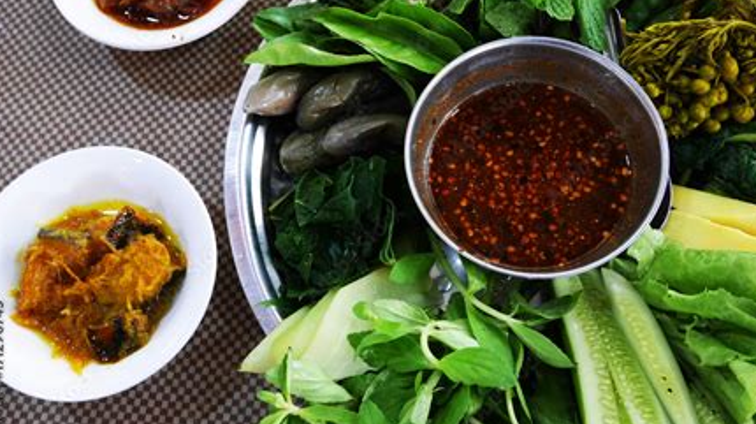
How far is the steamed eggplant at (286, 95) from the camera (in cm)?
36.9
